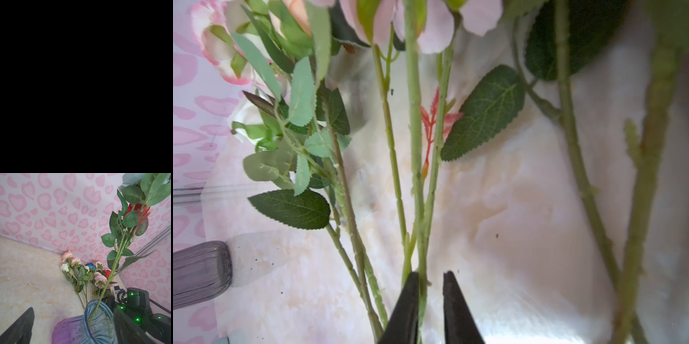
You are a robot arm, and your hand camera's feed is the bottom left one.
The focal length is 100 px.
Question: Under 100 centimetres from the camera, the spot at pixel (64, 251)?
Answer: yes

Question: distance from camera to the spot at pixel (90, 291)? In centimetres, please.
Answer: Somewhere near 58.5 centimetres.

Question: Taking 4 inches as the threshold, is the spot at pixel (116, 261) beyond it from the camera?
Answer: yes

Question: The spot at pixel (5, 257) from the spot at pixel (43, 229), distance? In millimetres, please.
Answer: Roughly 231 millimetres.

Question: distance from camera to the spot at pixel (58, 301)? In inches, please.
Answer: It's 16.7 inches away.

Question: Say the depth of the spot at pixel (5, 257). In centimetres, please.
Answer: Close to 39.5 centimetres.

